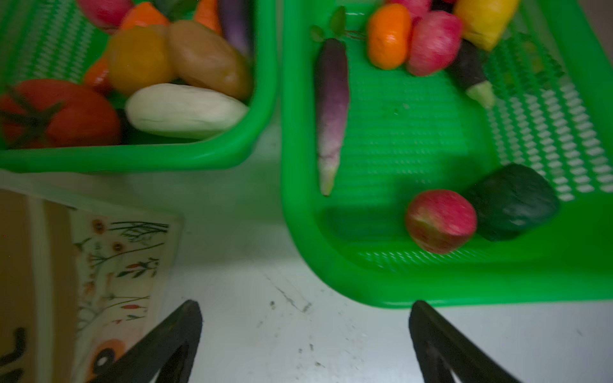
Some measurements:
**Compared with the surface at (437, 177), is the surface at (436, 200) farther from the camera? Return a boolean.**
False

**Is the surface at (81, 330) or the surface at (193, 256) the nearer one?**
The surface at (81, 330) is in front.

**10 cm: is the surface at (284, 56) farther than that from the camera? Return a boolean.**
True

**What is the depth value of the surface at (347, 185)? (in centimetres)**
Roughly 23.7 cm from the viewpoint.

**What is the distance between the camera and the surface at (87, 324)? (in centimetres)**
Somewhere near 14.7 cm.

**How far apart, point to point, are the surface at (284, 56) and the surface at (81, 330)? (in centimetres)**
My estimate is 22.8 cm.

